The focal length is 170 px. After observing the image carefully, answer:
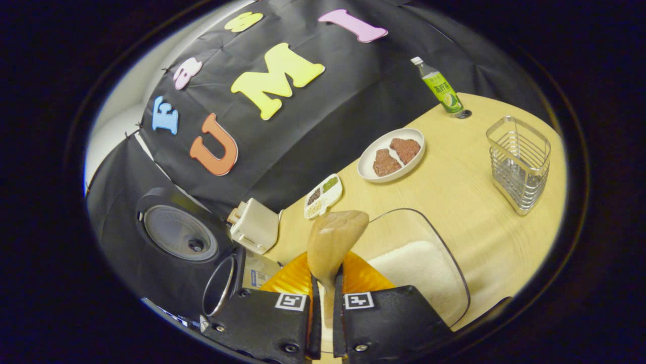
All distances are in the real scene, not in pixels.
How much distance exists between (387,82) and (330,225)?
0.661 metres

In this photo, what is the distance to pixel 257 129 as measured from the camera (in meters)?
0.630

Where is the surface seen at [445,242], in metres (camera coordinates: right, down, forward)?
(0.177, 0.095, 0.172)

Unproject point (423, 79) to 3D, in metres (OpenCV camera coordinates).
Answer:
(0.269, -0.324, 0.279)

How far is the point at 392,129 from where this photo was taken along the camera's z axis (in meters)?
0.586

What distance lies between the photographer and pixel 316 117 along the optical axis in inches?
23.33

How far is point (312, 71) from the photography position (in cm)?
48.9

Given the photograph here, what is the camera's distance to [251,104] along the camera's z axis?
22.64 inches

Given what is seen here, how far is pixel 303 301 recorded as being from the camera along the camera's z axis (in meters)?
0.060

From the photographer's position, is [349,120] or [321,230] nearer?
[321,230]

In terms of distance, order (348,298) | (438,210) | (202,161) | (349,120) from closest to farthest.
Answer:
1. (348,298)
2. (438,210)
3. (349,120)
4. (202,161)

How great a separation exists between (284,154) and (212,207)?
63.6cm

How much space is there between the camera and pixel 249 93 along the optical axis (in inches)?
21.55

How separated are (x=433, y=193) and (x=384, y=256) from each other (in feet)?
0.525

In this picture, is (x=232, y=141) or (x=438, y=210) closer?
(x=438, y=210)

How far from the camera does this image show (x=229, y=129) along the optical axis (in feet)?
2.066

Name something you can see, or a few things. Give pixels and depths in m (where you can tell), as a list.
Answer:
- wire chopstick holder [520, 161]
- white box [255, 232]: 0.505 m
- small divided tray [323, 194]: 0.545 m
- wooden table [454, 192]: 0.218 m
- green bottle [438, 86]: 0.248 m
- white plate [391, 154]: 0.432 m

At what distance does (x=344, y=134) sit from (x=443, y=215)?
513mm
